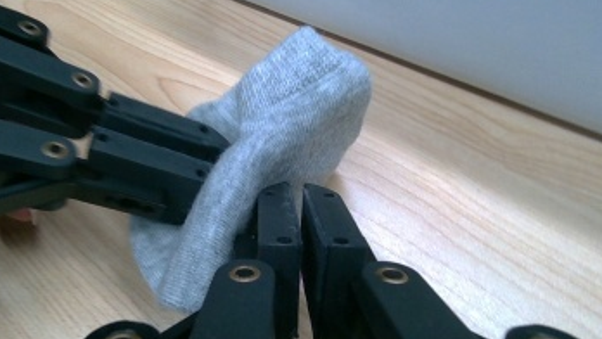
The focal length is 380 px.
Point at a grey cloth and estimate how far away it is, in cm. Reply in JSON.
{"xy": [288, 115], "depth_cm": 8.9}
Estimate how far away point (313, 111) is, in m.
0.089
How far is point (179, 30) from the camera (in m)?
0.201
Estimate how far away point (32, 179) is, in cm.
8.8
